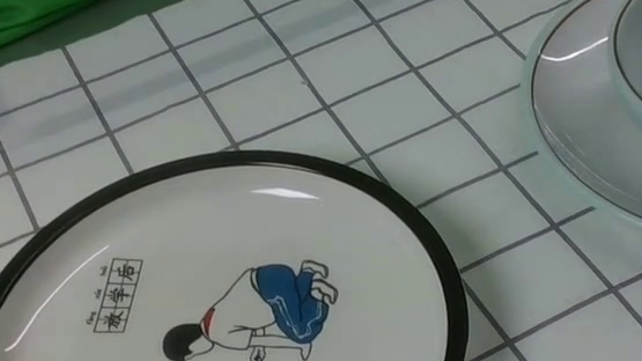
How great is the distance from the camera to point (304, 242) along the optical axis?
42.5 centimetres

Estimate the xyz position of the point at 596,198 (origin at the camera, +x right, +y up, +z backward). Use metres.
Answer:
(0.108, -0.007, -0.406)

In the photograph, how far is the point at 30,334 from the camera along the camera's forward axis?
0.408 meters

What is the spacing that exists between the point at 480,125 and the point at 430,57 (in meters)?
0.053

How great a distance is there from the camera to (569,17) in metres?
0.483

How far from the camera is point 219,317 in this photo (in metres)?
0.407

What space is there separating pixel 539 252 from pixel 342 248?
7.9cm

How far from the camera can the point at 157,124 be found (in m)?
0.495

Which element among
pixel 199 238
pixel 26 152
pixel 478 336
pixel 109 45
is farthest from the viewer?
pixel 109 45

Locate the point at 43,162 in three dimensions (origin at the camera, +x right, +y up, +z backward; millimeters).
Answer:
(-127, 8, -487)

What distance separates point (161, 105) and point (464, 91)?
143mm

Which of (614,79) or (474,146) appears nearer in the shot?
(614,79)

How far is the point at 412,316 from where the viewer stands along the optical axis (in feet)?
1.266

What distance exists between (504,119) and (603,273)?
95mm

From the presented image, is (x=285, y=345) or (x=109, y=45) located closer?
(x=285, y=345)

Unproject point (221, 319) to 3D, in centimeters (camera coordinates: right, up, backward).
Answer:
(-3.9, -5.4, -40.6)

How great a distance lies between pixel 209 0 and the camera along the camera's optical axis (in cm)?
55.5

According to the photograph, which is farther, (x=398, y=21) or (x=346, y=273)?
(x=398, y=21)

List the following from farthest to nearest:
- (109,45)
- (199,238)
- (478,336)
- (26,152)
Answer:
(109,45), (26,152), (199,238), (478,336)

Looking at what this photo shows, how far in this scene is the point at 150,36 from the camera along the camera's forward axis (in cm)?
54.0

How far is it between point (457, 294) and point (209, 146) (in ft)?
0.510

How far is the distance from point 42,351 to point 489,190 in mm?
193

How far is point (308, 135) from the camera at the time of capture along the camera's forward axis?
1.572ft
